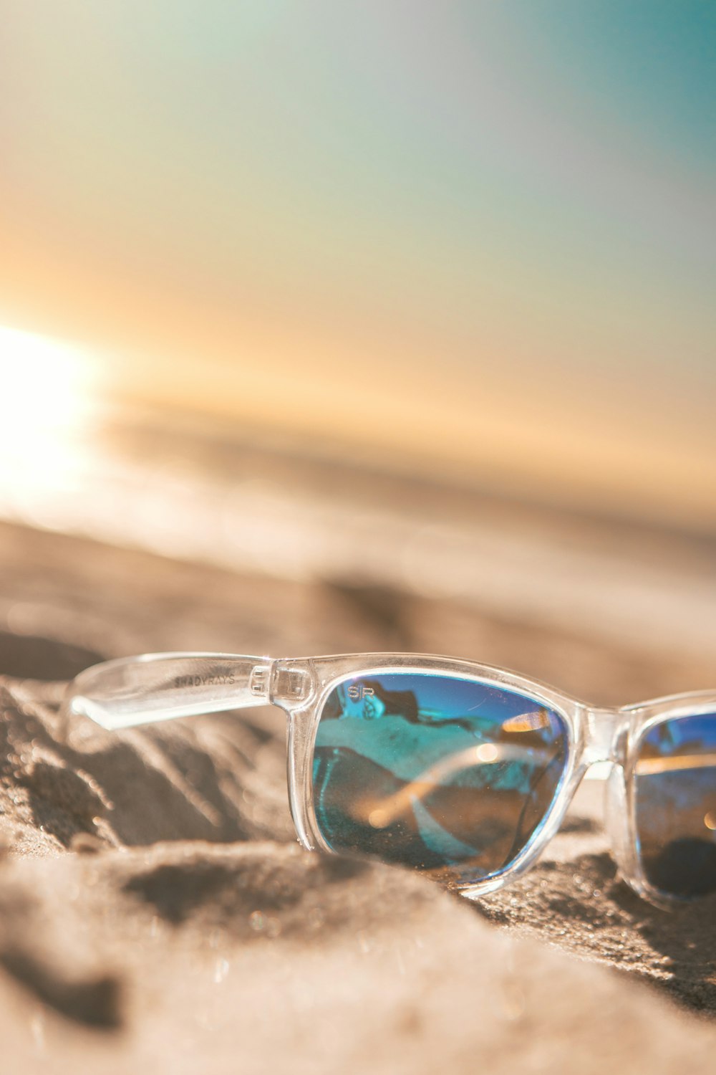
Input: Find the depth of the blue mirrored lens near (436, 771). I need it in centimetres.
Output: 20.3cm
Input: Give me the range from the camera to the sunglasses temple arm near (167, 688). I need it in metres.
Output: 0.204m
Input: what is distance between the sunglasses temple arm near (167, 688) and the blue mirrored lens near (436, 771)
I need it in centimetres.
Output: 6.0cm
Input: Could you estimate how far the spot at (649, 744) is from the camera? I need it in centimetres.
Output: 22.5cm
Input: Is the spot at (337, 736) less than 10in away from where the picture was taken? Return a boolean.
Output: True
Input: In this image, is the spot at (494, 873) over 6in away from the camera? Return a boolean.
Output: True
